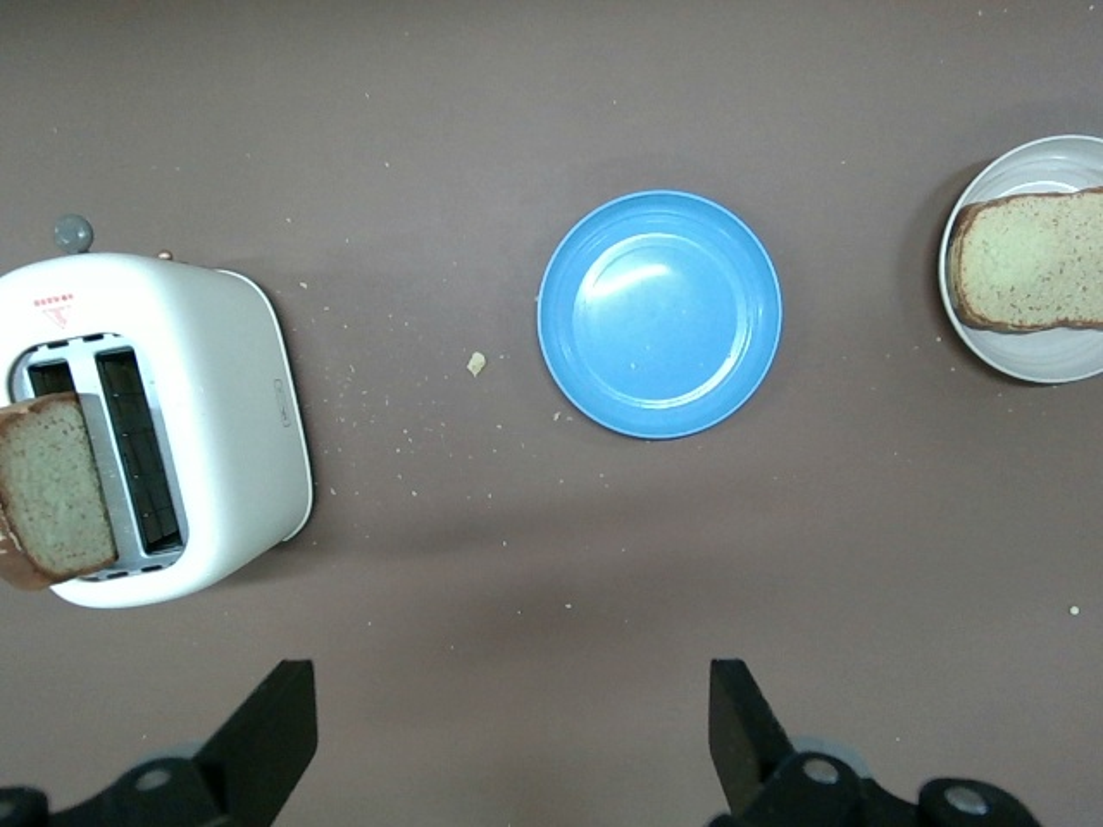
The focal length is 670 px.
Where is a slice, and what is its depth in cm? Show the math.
Pixel: (56, 529)
Opposite edges: (18, 404), (63, 579)
Size in the image = sqrt((63 - 18)^2 + (579 - 404)^2) = 181 px
Real size: about 10.1 cm
Distance from the camera = focal length * real size / size in the image = 670 * 10.1 / 181 = 37.4 cm
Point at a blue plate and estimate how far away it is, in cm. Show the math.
Pixel: (660, 293)
Opposite edges: (660, 192), (660, 438)
Size in the image = 438 - 192 = 246 px
Real size: about 19.9 cm
Distance from the camera = focal length * real size / size in the image = 670 * 19.9 / 246 = 54.2 cm
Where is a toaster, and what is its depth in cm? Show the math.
Pixel: (169, 352)
Opposite edges: (114, 254), (194, 591)
Size in the image = sqrt((194 - 114)^2 + (591 - 254)^2) = 346 px
Real size: about 21.3 cm
Distance from the camera = focal length * real size / size in the image = 670 * 21.3 / 346 = 41.2 cm
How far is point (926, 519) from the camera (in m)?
0.585
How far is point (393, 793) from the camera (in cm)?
60.6
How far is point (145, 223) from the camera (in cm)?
54.9
